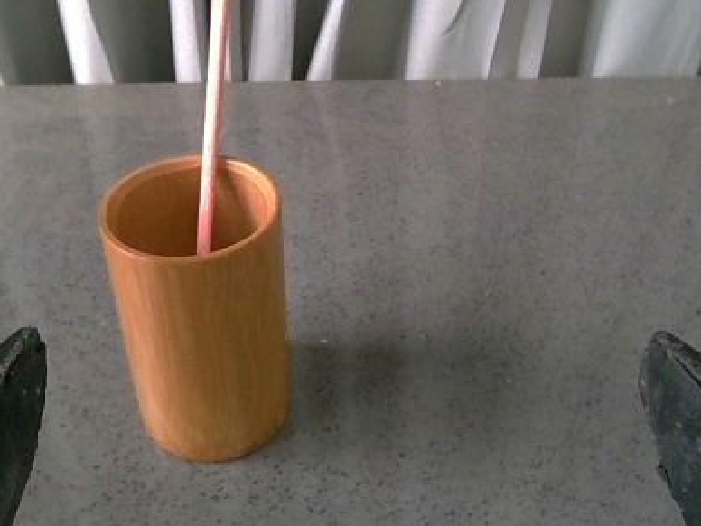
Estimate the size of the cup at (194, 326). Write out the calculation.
Actual size ≈ 15.0 cm
Edges: (187, 156), (201, 459)
Size in the image = √((201 − 187)² + (459 − 156)²) = 303 px
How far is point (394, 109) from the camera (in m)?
0.660
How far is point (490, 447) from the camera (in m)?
0.361
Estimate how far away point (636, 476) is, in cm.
34.5
